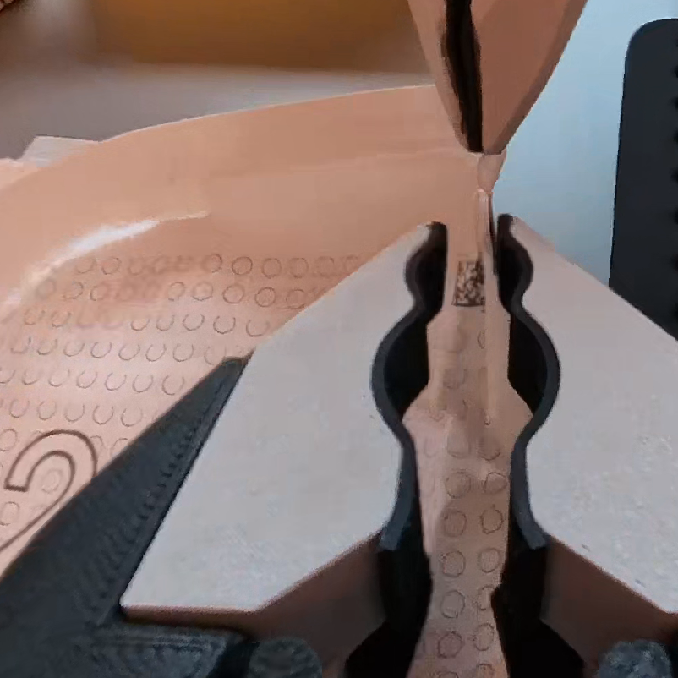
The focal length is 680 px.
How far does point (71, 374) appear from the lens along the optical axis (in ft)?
0.693

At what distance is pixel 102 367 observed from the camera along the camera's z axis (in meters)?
0.209

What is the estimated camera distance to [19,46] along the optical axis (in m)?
0.449

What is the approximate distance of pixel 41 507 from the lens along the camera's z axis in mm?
200

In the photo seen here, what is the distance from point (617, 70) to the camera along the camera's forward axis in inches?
11.92

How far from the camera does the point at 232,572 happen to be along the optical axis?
2.89 inches

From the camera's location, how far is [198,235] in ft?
0.679
